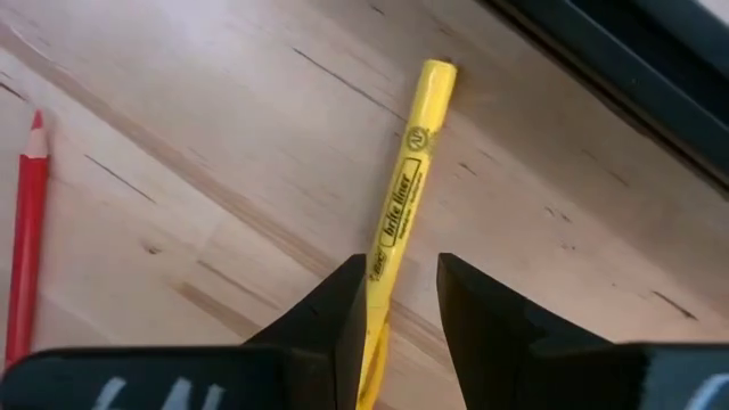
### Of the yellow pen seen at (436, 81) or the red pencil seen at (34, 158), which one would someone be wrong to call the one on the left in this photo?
the yellow pen

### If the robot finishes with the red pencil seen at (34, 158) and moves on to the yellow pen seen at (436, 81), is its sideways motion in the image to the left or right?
right

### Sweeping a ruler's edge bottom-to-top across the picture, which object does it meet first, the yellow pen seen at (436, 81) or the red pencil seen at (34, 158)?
the red pencil

